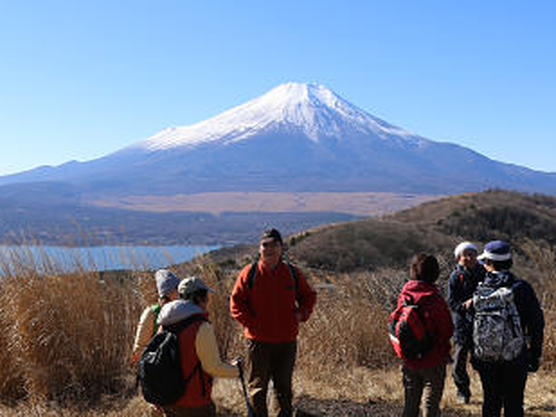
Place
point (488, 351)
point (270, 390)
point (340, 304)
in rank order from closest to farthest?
1. point (488, 351)
2. point (270, 390)
3. point (340, 304)

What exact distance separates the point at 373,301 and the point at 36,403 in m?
4.38

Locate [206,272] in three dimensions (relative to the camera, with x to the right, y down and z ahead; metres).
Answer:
(-0.78, 0.69, 6.74)

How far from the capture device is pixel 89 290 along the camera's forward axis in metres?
5.74

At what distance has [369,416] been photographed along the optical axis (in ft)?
16.3

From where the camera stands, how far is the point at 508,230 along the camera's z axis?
3060 centimetres

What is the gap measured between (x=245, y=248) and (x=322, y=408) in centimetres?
2521

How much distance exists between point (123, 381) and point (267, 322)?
76.2 inches

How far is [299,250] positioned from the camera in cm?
2296

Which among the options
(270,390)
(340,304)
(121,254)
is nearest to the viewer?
(270,390)

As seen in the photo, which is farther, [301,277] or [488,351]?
[301,277]

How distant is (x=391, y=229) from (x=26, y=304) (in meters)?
22.7

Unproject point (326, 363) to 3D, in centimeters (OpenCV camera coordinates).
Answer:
(52, 166, 659)

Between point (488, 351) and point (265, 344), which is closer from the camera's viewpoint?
point (488, 351)

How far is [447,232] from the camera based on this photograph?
29.1m

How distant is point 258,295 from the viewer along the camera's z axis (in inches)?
175

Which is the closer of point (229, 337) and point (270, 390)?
point (270, 390)

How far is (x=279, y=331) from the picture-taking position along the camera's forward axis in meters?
4.41

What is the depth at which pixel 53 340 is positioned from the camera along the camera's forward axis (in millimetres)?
5392

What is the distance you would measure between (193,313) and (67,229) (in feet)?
12.8

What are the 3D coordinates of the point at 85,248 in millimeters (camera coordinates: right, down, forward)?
(-1860, 394, 6055)

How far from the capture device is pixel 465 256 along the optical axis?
15.7 ft

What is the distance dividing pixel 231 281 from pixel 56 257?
219 centimetres
